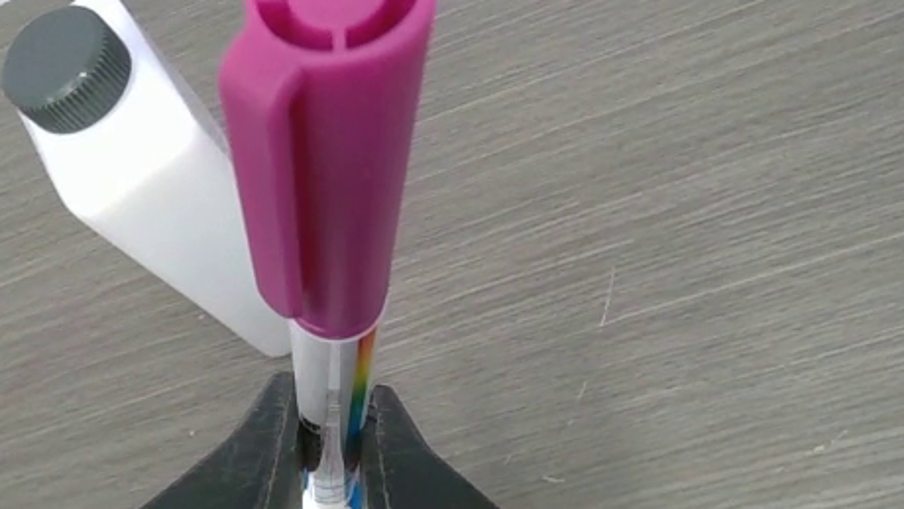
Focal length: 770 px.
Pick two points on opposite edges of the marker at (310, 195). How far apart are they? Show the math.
True size: about 1.4 cm
Edges: (239, 184), (398, 210)
Size in pixels = sqrt((398 - 239)^2 + (210 - 184)^2) = 161 px
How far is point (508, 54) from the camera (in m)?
0.384
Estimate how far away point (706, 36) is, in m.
0.357
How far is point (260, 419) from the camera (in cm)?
11.9
